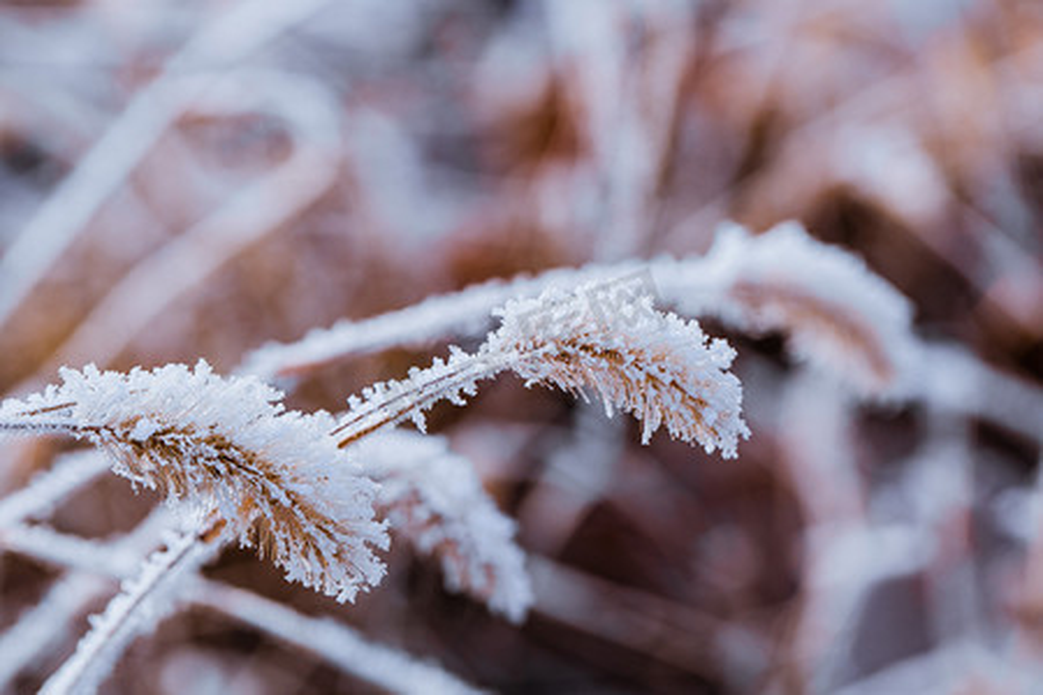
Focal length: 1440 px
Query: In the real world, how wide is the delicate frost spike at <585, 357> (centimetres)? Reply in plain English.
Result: My estimate is 1.7 cm.
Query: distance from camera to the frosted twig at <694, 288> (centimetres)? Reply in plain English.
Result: I'd estimate 25.5 cm.
